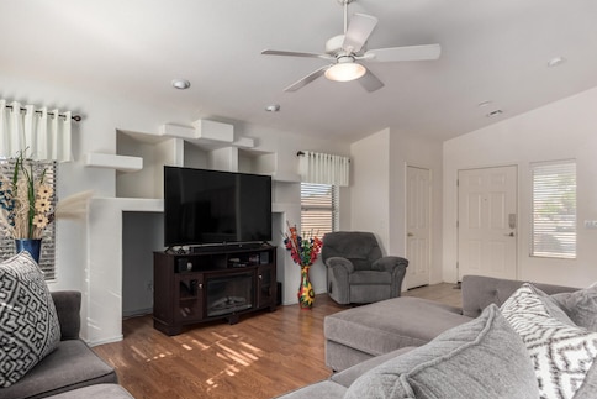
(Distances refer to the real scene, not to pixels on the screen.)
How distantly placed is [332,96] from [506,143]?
129 inches

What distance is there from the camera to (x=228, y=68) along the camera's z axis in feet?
10.8

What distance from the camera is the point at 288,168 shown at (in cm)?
502

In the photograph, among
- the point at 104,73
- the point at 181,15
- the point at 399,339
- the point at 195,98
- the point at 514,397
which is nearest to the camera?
the point at 514,397

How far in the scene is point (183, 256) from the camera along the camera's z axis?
11.6 feet

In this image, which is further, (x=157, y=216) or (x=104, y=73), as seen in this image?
(x=157, y=216)

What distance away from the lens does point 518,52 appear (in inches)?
149

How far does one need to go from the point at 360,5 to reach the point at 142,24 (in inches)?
61.2

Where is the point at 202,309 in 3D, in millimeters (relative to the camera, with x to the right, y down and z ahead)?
(-986, 1126, 3605)

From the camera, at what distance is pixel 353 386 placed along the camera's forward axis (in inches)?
28.7

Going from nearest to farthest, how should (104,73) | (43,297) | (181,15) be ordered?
(43,297) < (181,15) < (104,73)

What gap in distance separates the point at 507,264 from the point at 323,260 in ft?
9.63

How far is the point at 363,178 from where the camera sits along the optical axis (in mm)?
5803

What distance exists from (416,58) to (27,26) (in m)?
2.67

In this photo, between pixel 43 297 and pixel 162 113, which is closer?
pixel 43 297

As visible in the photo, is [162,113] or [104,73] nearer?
[104,73]

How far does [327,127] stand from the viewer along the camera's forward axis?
5107 millimetres

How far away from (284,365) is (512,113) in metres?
4.97

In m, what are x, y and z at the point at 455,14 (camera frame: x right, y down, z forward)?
(1.21, -1.43, 2.99)

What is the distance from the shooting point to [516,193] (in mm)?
5761

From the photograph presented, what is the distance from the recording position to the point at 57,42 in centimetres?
259

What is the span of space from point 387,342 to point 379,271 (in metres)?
2.68

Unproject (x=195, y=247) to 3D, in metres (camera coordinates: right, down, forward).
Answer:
(-1.08, 0.51, 3.70)
